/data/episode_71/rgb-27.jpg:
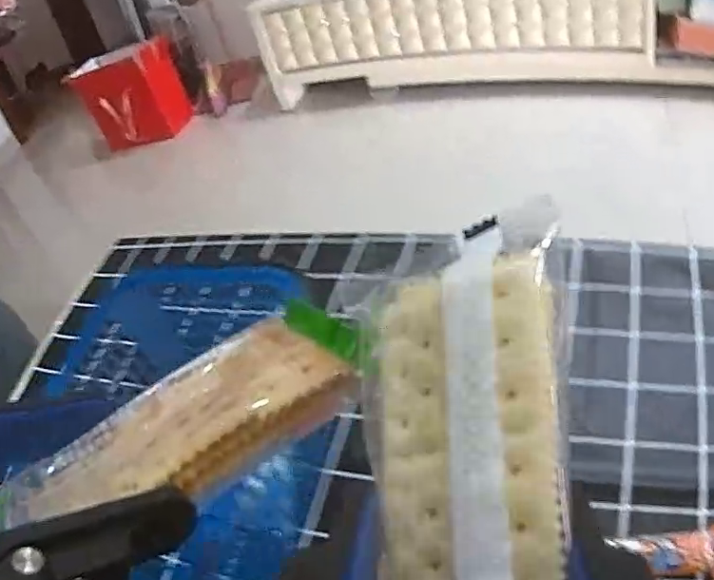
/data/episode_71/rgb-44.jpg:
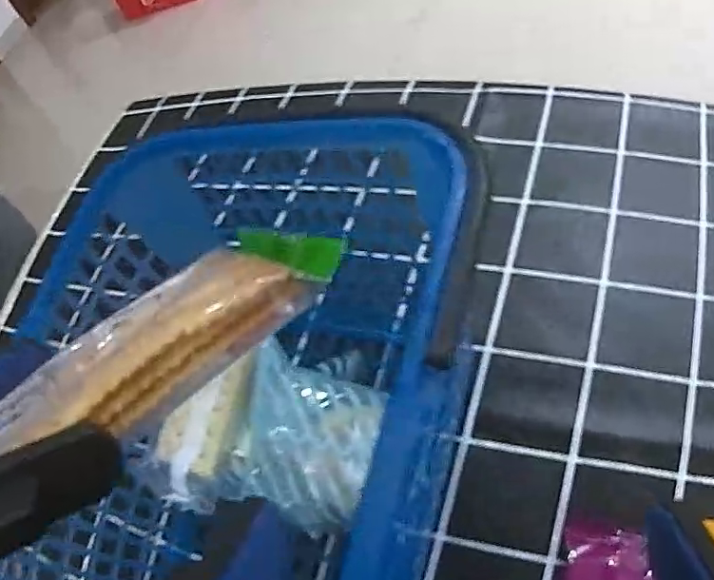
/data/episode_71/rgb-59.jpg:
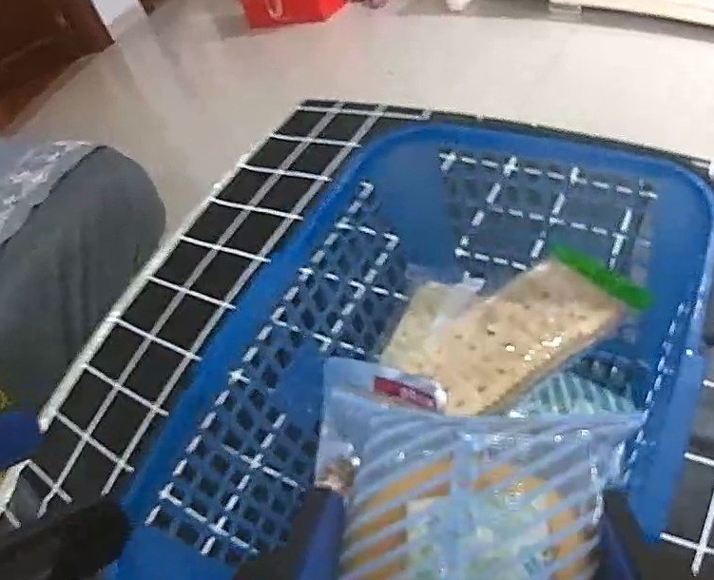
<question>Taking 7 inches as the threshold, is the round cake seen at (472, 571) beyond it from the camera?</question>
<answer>no</answer>
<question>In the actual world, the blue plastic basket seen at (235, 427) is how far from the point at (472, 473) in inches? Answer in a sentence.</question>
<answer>Taking depth into account, the blue plastic basket seen at (235, 427) and the point at (472, 473) are 6.2 inches apart.</answer>
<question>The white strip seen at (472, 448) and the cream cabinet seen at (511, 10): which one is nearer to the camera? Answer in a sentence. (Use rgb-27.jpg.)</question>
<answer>Of the white strip seen at (472, 448) and the cream cabinet seen at (511, 10), the camera is closer to the white strip.</answer>
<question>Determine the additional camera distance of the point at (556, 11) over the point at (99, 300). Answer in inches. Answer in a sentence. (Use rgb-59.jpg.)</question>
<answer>The point at (556, 11) is farther from the camera than the point at (99, 300) by 29.5 inches.</answer>
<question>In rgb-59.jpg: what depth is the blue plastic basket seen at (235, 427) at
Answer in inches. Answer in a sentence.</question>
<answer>The depth at the blue plastic basket seen at (235, 427) is 9.6 inches.</answer>
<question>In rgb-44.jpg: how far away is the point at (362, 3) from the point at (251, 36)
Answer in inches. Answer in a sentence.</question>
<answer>The 3D distance between the point at (251, 36) and the point at (362, 3) comes to 12.1 inches.</answer>
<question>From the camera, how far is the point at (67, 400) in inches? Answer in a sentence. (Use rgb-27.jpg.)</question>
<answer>The z-distance from the camera to the point at (67, 400) is 6.1 inches.</answer>
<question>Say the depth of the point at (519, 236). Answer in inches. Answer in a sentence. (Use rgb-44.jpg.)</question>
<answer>The point at (519, 236) lies at roughly 12.2 inches from the camera.</answer>
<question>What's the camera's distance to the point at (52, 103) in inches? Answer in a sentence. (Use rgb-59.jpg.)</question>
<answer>The point at (52, 103) has a depth from the camera of 94.7 inches.</answer>
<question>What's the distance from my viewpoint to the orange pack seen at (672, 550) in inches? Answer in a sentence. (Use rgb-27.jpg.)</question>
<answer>The orange pack seen at (672, 550) appears at a camera distance of 10.5 inches.</answer>
